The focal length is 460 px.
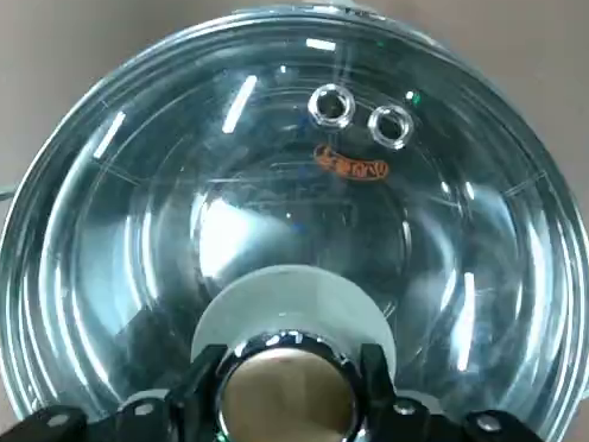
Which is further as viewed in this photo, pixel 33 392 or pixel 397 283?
pixel 397 283

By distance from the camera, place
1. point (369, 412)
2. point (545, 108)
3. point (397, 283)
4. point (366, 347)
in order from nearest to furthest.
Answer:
point (369, 412), point (366, 347), point (397, 283), point (545, 108)

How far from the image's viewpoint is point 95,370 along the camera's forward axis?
21.3 centimetres

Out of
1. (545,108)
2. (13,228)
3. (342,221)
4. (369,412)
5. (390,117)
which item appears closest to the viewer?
(369,412)

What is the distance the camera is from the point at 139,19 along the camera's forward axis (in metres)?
0.302

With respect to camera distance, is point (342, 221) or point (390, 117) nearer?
point (390, 117)

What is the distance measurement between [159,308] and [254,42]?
0.470 feet

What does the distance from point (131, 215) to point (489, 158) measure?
0.168 meters

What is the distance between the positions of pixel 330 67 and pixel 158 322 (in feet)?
0.501

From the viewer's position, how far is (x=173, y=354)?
0.773 feet

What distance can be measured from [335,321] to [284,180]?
136 millimetres

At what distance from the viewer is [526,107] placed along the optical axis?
30.0cm

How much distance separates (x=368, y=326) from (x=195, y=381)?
0.060 m

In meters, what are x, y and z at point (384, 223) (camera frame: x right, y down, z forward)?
(0.050, 0.002, 0.255)

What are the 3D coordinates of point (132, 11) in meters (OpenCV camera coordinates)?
(-0.105, -0.136, 0.301)

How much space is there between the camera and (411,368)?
9.23 inches

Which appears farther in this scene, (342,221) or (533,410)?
(342,221)

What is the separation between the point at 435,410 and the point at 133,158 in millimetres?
159

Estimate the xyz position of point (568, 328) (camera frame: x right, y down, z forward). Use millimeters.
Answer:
(113, 45, 184)

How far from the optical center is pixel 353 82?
0.204 m

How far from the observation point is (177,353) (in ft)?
0.776

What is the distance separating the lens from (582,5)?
0.942 feet

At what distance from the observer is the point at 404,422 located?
100mm
